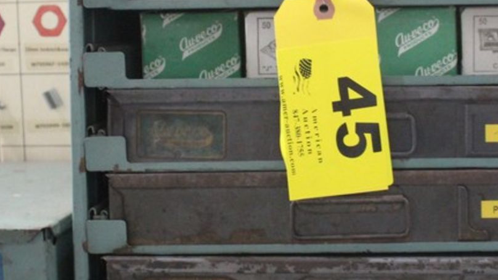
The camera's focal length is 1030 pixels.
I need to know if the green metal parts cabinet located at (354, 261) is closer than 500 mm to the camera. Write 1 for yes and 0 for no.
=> 0
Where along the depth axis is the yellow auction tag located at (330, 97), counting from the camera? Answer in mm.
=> 823 mm
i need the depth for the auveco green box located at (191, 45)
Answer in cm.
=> 85.9 cm
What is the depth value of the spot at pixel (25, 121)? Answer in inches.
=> 46.4 in
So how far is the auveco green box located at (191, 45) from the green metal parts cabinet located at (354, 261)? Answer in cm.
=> 22.4 cm
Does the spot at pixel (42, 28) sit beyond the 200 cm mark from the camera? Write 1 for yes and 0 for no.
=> 0
